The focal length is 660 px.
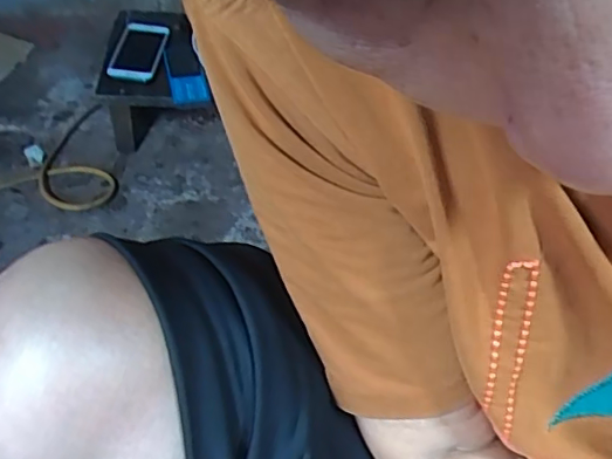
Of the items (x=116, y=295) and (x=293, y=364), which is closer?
(x=116, y=295)

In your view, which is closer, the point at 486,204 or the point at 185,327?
the point at 486,204

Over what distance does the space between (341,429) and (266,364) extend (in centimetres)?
6.1

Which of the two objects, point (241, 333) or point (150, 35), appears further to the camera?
point (150, 35)

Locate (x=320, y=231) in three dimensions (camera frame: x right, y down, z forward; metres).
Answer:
(0.005, 0.001, 0.252)

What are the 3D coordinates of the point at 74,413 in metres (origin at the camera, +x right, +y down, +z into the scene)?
(-0.083, 0.066, 0.234)

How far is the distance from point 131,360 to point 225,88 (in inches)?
4.14

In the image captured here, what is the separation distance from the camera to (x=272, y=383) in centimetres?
27.5

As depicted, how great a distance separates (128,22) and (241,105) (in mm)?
876

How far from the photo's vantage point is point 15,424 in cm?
23.1

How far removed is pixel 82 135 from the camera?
100.4 cm

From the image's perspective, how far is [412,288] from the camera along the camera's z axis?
258 millimetres

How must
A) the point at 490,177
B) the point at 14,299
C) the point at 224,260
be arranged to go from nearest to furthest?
1. the point at 490,177
2. the point at 14,299
3. the point at 224,260

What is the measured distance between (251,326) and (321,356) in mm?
40

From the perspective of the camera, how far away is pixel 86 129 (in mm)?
1015

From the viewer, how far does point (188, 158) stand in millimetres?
984

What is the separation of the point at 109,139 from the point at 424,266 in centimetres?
84.3

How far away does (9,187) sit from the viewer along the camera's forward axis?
905mm

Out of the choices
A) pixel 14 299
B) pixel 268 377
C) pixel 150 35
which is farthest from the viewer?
pixel 150 35

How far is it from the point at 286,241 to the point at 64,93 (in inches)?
36.02

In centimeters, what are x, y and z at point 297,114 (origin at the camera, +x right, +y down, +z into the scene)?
(-0.3, -3.9, 22.0)

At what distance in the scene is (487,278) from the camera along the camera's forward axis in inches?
9.42

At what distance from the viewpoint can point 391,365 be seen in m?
0.28
